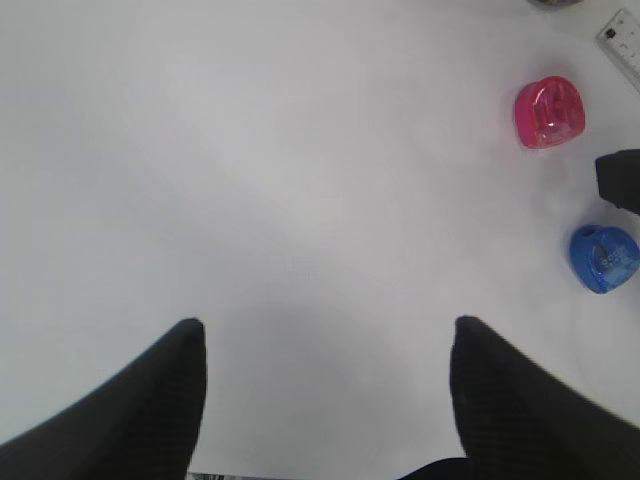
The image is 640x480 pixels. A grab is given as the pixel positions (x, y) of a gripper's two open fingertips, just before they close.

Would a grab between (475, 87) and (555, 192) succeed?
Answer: No

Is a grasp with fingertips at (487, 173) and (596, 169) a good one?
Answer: No

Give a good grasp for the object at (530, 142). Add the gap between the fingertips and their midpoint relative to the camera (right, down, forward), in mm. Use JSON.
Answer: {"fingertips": [[535, 62], [553, 163]], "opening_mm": 64, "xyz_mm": [140, -69, 309]}

